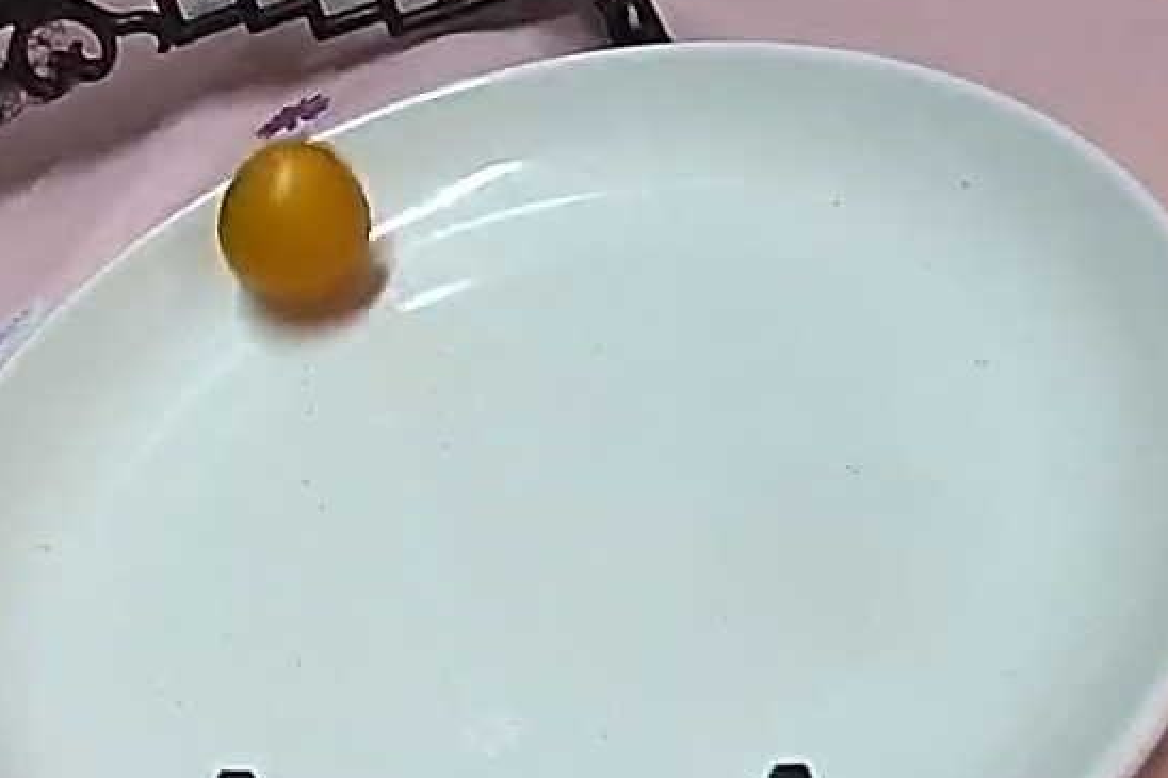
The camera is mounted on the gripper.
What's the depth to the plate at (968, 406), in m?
~0.237 m
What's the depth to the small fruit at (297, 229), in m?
~0.301 m
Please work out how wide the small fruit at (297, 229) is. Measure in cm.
~3.8 cm
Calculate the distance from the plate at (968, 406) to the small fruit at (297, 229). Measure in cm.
~15.7 cm
